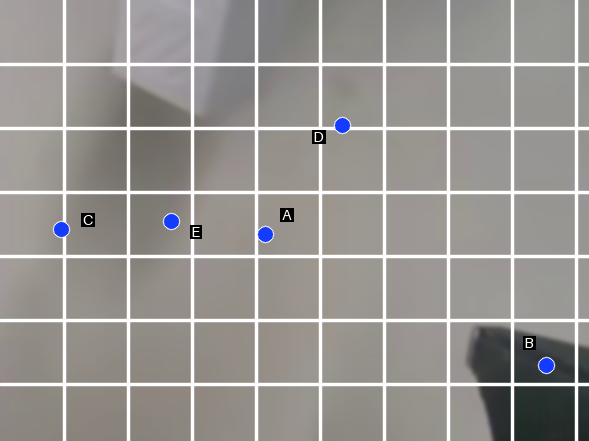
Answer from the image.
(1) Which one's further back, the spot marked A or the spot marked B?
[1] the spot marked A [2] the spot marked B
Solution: 1
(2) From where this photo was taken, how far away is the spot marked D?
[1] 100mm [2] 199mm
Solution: 2
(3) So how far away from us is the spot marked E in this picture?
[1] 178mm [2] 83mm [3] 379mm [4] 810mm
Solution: 1
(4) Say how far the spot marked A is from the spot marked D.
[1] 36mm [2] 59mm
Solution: 1
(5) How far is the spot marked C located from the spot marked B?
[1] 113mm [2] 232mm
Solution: 1
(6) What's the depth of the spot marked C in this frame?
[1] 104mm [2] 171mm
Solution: 2
